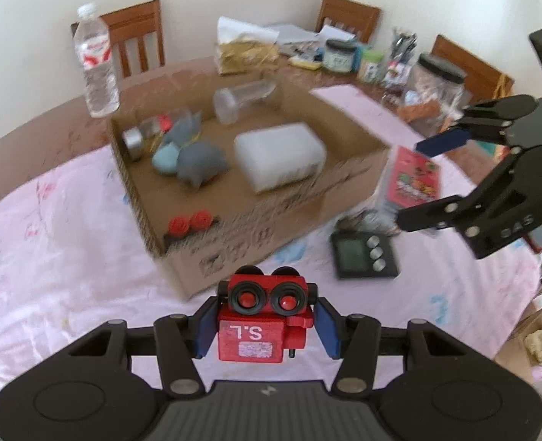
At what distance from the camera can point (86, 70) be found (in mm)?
357

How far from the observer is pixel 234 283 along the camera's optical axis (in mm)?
131

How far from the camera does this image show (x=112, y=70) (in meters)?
0.397

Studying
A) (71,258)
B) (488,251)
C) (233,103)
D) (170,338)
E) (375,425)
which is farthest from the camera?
(233,103)

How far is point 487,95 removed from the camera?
0.761m

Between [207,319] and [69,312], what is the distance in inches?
7.63

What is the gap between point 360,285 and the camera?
0.841ft

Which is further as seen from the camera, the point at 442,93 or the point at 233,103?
the point at 442,93

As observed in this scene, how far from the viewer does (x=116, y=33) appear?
32.79 inches

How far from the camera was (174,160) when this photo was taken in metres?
0.303

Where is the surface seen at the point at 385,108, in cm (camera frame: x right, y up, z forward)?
(22.9, 22.6, 50.1)

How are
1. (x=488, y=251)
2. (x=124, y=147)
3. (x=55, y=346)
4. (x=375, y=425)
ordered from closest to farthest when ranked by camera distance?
(x=375, y=425) → (x=488, y=251) → (x=55, y=346) → (x=124, y=147)

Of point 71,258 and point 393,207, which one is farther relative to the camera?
point 71,258

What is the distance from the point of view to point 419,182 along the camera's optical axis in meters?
0.201

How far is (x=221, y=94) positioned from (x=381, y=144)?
0.218 metres

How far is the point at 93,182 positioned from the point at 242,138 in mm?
207

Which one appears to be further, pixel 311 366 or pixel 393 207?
pixel 311 366

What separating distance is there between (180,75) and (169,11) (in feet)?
2.507

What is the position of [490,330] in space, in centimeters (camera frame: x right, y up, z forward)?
(24.3, -11.6, 22.2)

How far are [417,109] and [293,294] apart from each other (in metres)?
0.473

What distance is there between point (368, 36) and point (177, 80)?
1090 mm

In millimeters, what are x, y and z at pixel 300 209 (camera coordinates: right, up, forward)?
(25, 9, 242)

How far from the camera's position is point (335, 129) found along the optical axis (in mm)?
333
